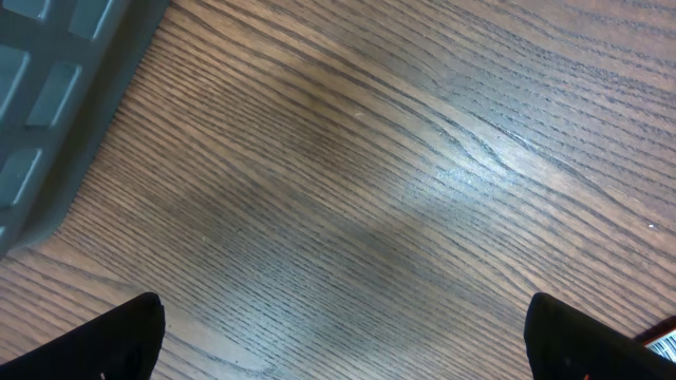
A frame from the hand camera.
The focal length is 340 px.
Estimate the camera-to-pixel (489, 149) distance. 6.4 inches.
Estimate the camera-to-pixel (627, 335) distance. 6.5 inches.
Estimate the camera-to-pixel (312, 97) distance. 6.6 inches.
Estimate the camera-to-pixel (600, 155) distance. 6.2 inches.
